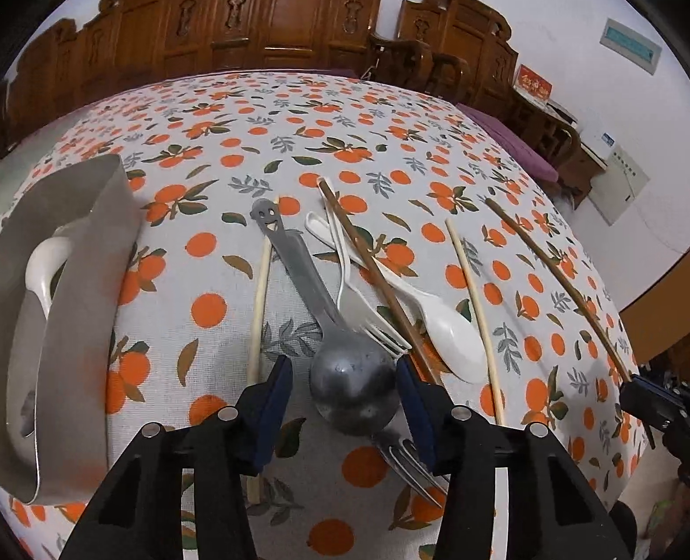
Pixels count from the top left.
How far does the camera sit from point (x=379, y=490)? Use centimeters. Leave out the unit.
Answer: 9.9
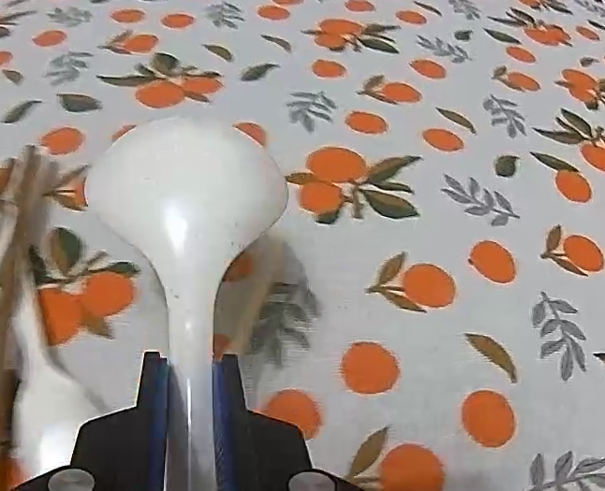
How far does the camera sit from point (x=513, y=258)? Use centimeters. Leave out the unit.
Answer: 23.3
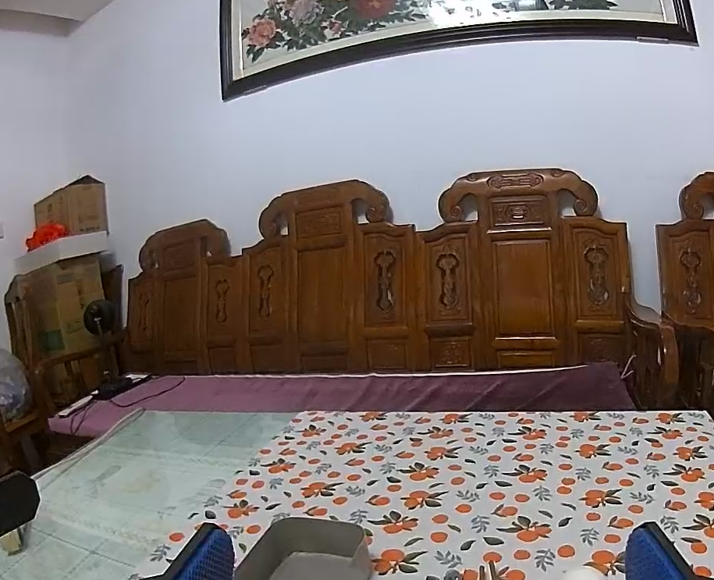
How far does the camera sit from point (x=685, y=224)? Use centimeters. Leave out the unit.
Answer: 129.1
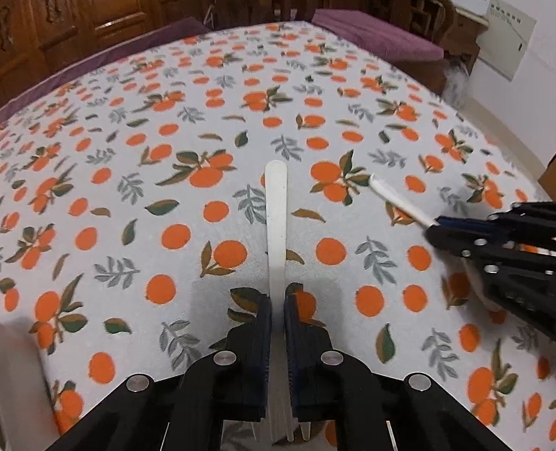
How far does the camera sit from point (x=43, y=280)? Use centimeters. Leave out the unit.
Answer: 16.3
